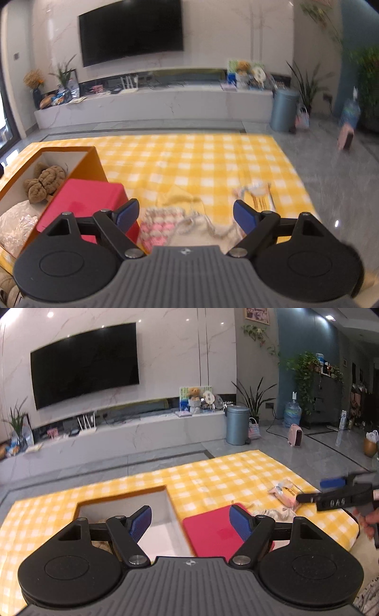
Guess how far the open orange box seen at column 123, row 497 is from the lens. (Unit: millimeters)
368
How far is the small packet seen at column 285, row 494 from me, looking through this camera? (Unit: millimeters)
448
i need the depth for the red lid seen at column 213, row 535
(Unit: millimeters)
260
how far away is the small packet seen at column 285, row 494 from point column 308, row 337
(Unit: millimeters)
3372
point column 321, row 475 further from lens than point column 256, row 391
no
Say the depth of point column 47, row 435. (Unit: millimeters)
1588
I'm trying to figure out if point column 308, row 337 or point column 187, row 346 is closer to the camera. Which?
point column 187, row 346
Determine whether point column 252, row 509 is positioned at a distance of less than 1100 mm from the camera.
yes
